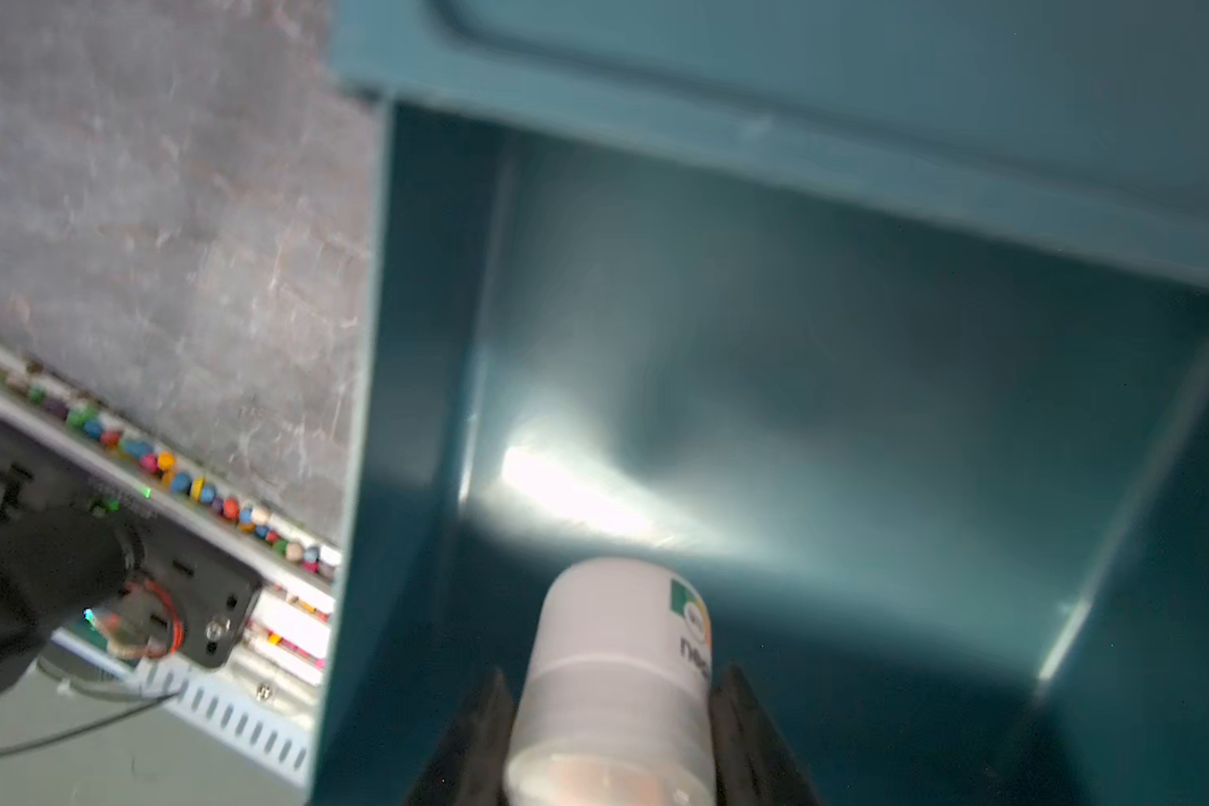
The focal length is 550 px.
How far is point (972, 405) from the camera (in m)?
0.14
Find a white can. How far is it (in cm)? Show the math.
Position in the image: (612, 779)
Edges: (519, 710), (707, 710)
Size in pixels = 707 - 519 = 188 px
True size: about 2.8 cm
Depth = focal length * true size / size in pixels = 550 * 2.8 / 188 = 8.2 cm
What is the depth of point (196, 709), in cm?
35.5
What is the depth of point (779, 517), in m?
0.15
